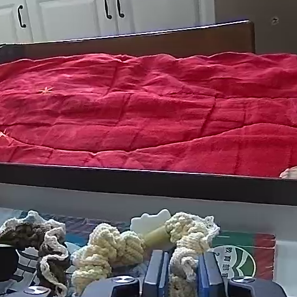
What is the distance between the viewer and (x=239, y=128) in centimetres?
32.8

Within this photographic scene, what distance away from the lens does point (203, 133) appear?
325mm

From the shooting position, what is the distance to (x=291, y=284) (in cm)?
17.6

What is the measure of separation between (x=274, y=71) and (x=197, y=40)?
0.21 metres

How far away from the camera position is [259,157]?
284 millimetres

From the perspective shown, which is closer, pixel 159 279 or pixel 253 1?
pixel 159 279

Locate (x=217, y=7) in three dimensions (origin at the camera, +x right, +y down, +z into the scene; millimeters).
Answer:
(212, -450, 1212)

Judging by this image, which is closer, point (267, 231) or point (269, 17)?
point (267, 231)

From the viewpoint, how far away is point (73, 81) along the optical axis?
44.9 centimetres

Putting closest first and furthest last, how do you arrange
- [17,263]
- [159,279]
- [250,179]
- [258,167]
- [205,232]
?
[159,279] < [205,232] < [17,263] < [250,179] < [258,167]

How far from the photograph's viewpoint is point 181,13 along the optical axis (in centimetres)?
159.2

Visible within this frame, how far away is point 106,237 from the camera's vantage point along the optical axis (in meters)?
0.15

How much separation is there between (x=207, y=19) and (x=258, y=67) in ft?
4.04

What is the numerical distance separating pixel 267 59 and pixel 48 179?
1.009 ft

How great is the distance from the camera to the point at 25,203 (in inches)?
9.75

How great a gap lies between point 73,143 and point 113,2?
145.2 centimetres

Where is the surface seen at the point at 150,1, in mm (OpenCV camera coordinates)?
(1, -613, 1603)

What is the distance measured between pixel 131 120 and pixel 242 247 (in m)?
0.18

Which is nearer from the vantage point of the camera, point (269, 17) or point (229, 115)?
point (229, 115)

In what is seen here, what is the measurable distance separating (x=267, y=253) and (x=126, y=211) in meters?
0.08

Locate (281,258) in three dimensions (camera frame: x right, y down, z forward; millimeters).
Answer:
(67, 56, 191)

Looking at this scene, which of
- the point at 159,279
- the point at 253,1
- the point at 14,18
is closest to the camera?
the point at 159,279

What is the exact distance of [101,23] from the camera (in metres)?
1.70
